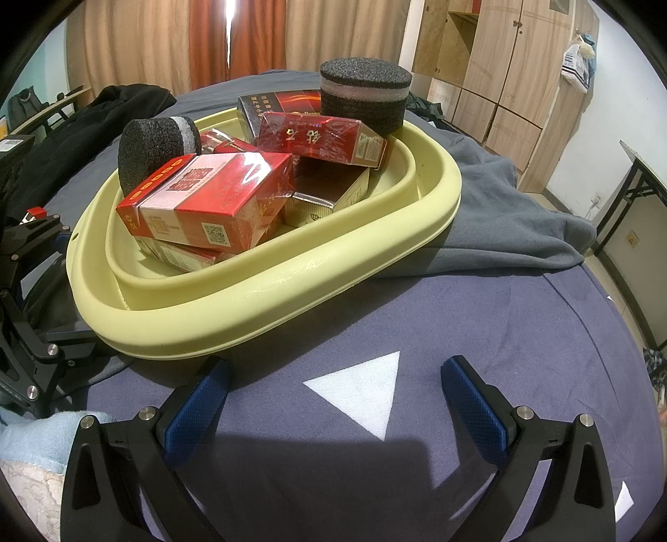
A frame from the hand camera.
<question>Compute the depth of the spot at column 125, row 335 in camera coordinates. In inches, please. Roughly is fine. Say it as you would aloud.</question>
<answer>Three inches.</answer>
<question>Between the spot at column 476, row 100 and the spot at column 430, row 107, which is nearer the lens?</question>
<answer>The spot at column 476, row 100.</answer>
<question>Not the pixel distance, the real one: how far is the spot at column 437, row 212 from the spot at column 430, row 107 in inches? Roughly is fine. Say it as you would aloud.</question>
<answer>Seventy-two inches.</answer>
